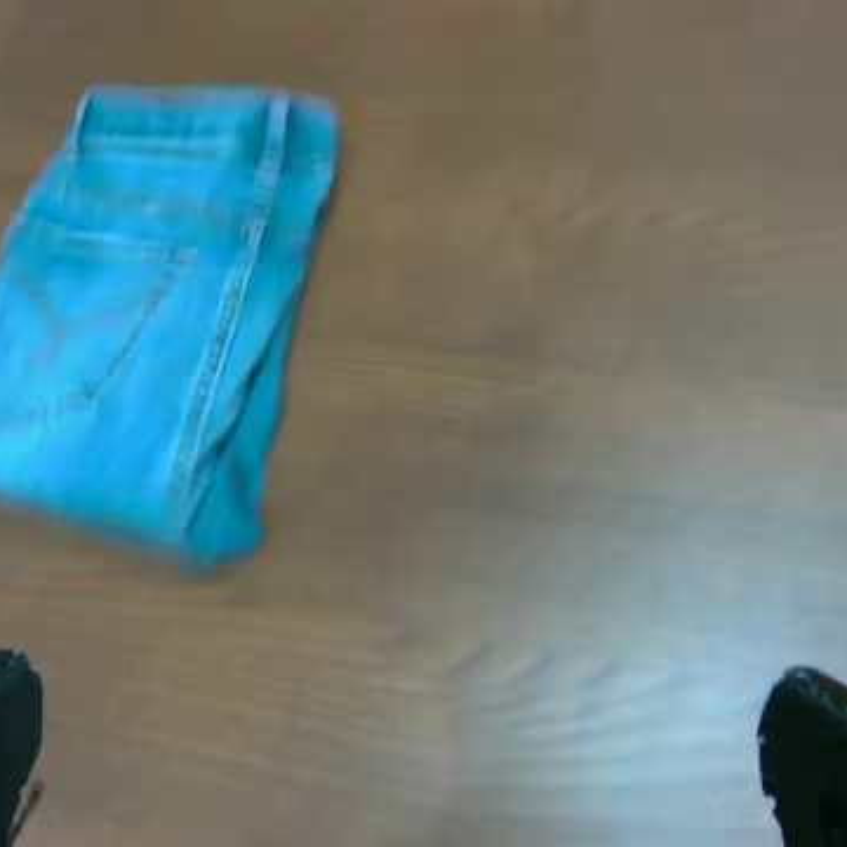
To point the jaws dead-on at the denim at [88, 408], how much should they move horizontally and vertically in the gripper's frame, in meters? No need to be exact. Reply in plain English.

Aligning the claw with the denim at [88, 408] in the gripper's frame takes 0.18 m left and 0.11 m down.

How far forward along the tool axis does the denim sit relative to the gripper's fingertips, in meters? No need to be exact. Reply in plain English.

Only counting the approach direction, the denim is forward of the fingertip plane by 0.32 m.

